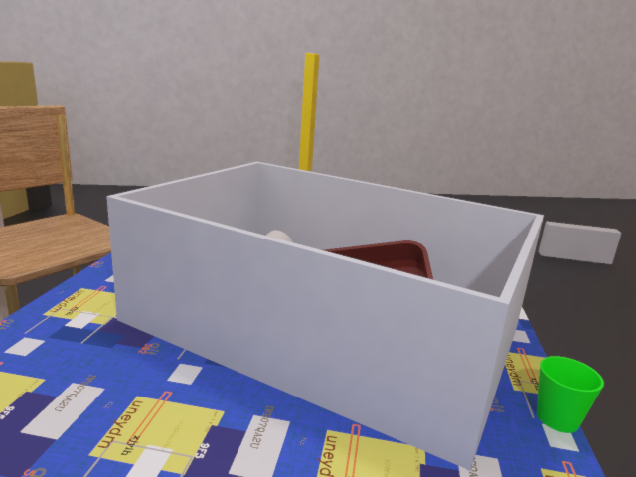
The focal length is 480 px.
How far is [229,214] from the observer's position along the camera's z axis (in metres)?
1.02

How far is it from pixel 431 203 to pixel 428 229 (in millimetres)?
51

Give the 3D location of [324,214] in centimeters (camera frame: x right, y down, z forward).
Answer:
(1.4, -5.2, 102.3)

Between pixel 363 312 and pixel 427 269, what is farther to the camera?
pixel 427 269

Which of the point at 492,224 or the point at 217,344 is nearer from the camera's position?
the point at 217,344

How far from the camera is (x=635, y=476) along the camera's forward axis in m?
1.38

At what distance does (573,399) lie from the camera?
61.0cm

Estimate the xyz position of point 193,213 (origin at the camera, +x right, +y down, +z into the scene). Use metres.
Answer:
(-0.239, -0.048, 0.919)

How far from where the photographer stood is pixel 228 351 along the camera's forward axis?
71.2cm

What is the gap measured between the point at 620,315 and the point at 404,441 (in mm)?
2219

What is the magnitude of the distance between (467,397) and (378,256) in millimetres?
356

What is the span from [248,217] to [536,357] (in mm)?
642

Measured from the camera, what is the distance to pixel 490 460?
583 millimetres

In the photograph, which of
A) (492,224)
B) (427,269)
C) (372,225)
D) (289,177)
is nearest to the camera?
(427,269)

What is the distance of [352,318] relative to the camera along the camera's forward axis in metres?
0.59

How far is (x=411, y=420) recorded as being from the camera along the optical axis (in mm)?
587

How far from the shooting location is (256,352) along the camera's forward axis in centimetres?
68.3
